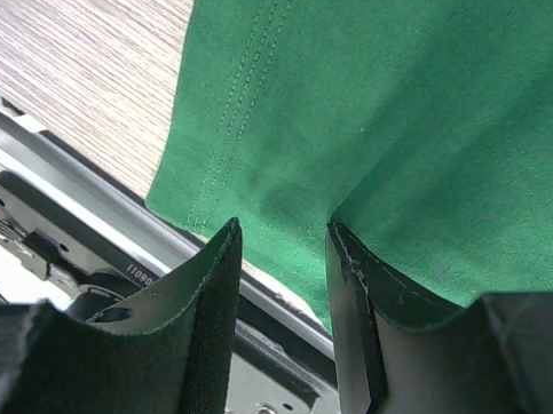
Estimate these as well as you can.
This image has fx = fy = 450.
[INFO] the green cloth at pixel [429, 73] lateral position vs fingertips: Right 3.4 cm.
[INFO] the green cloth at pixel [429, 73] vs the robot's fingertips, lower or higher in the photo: Higher.
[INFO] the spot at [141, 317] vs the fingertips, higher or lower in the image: Lower.
